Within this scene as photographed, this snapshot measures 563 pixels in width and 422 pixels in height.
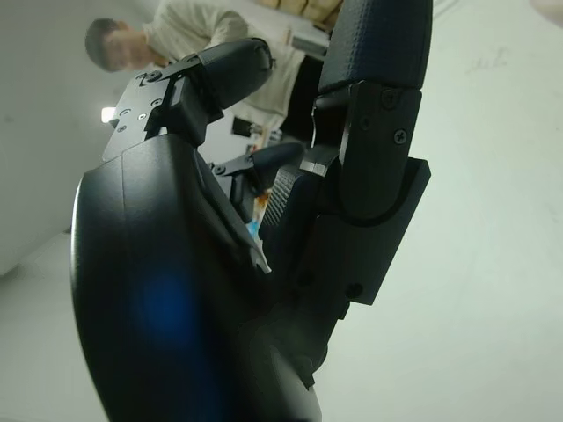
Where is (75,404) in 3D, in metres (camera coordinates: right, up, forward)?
(-0.908, -0.915, 1.155)

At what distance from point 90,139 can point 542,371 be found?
10.125 feet

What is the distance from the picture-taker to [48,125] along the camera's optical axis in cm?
205.8

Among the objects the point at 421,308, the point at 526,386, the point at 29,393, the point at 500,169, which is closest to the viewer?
the point at 526,386

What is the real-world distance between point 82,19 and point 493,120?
2925 millimetres

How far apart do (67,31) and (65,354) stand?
231.4 cm

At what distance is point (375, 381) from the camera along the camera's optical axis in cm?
33.6

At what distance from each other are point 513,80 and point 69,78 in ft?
9.374

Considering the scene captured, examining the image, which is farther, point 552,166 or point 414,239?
point 414,239

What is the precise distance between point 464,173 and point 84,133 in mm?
2936

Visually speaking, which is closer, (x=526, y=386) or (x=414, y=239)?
(x=526, y=386)

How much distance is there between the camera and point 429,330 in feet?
0.900

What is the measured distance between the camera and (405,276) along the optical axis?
12.97 inches

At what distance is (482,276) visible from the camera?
232 millimetres

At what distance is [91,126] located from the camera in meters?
2.460

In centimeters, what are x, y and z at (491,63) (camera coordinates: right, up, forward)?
(23.1, 15.0, 27.3)

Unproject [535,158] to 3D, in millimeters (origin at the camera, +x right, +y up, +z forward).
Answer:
(214, 37, 210)

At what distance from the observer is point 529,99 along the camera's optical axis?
0.737 feet

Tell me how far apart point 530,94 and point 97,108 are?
10.042 feet

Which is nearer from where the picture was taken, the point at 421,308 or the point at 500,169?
the point at 500,169

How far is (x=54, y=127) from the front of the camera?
6.897ft

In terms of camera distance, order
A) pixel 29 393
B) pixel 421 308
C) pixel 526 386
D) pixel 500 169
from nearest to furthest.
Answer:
pixel 526 386, pixel 500 169, pixel 421 308, pixel 29 393

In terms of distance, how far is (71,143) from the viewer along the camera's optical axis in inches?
90.37
